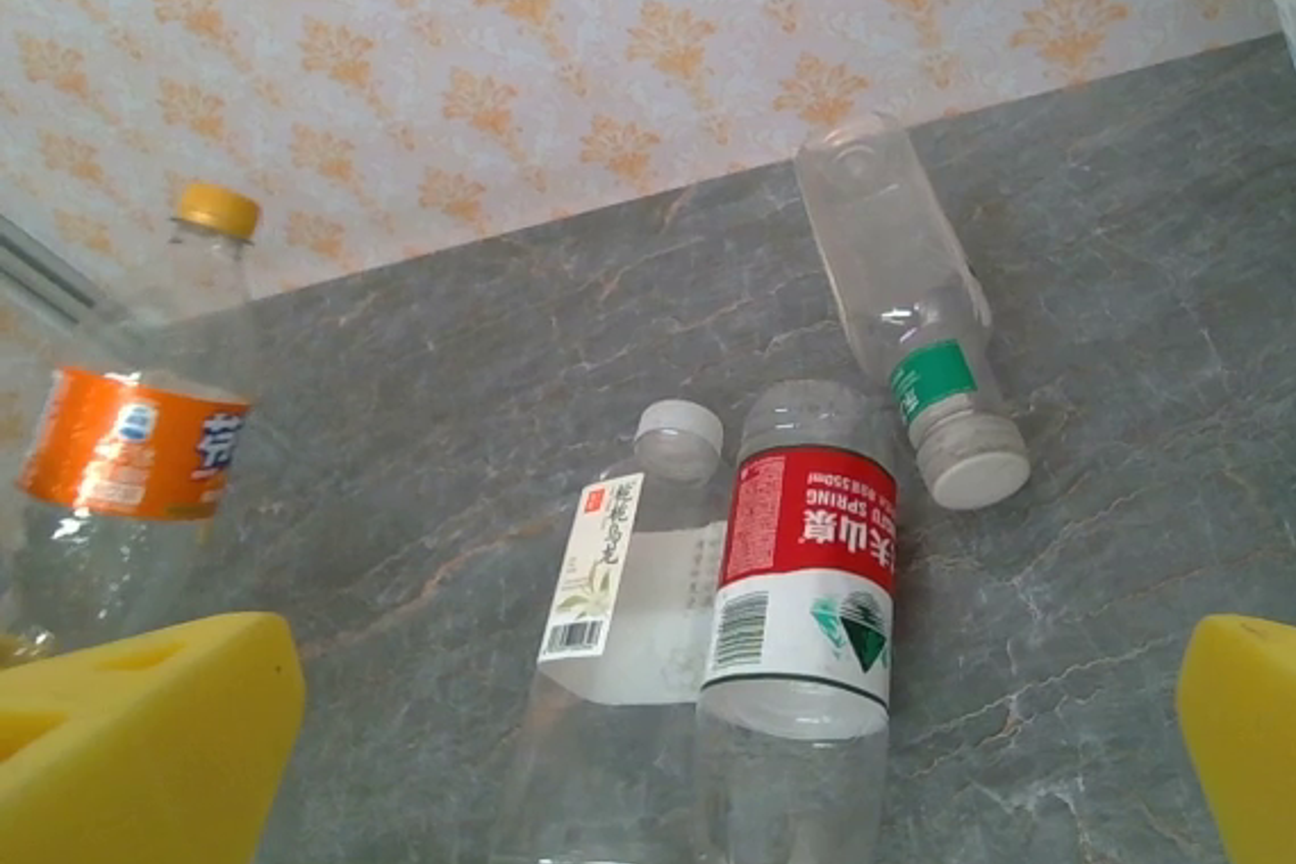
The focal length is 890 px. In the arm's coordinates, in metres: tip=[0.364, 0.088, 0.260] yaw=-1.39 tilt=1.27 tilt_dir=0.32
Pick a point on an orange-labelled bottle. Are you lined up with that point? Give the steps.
Orange-labelled bottle: pixel (126, 467)
Spot straight below the gripper: below the picture
Error right in the picture ≈ -0.264 m
Error up in the picture ≈ 0.141 m
Picture right, in the arm's axes = (cos(yaw), sin(yaw)) = (cos(-1.39), sin(-1.39)) = (0.180, -0.984)
Picture up, in the arm's axes = (-sin(yaw), cos(yaw)) = (0.984, 0.180)
Move = error right · picture right + error up · picture up = -0.264 · (0.180, -0.984) + 0.141 · (0.984, 0.180) = (0.091, 0.285) m
Goal = tip + move = (0.364, 0.088) + (0.091, 0.285) = (0.455, 0.373) m
Length of the move = √(0.091² + 0.285²) = 0.299 m
Lined up (within 0.02 m)? 0.299 ≥ 0.02, so no
